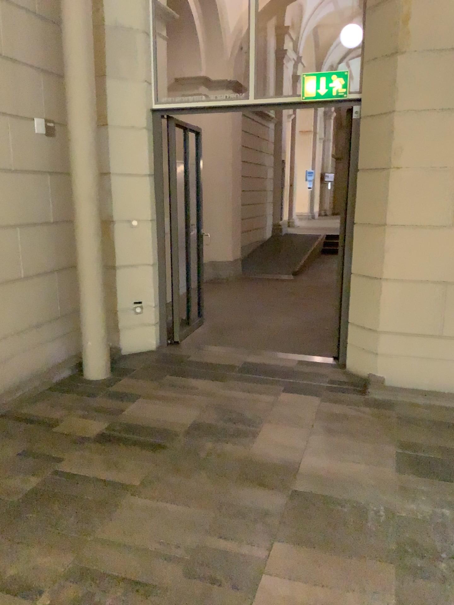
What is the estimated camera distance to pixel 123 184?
4.36 meters

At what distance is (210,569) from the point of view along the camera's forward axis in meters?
2.01

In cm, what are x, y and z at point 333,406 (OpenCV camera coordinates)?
(74, 74, 353)

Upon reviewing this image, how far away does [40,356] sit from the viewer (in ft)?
13.3

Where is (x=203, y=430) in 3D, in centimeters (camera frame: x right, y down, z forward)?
(-16, 82, 319)

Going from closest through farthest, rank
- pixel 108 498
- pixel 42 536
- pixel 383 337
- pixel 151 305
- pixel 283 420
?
pixel 42 536 < pixel 108 498 < pixel 283 420 < pixel 383 337 < pixel 151 305

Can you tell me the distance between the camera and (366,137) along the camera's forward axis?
377 centimetres

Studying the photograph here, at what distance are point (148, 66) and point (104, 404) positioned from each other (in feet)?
9.37

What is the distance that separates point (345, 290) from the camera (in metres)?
4.29

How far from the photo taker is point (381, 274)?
12.4 feet

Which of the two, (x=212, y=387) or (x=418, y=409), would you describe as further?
(x=212, y=387)

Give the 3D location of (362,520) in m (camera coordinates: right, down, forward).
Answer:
(0.61, 1.00, 2.30)

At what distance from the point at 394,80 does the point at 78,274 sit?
9.25ft

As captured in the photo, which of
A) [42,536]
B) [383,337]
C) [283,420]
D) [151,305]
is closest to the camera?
[42,536]

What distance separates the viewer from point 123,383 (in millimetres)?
3965

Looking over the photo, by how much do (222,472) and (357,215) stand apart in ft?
7.51

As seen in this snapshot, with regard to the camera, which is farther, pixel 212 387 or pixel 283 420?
pixel 212 387

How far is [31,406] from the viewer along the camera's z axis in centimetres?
350

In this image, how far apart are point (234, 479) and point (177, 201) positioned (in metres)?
2.86

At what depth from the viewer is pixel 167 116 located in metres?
4.50

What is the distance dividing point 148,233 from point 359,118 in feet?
6.52

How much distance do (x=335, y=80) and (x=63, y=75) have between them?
2190mm

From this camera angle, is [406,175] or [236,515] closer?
[236,515]
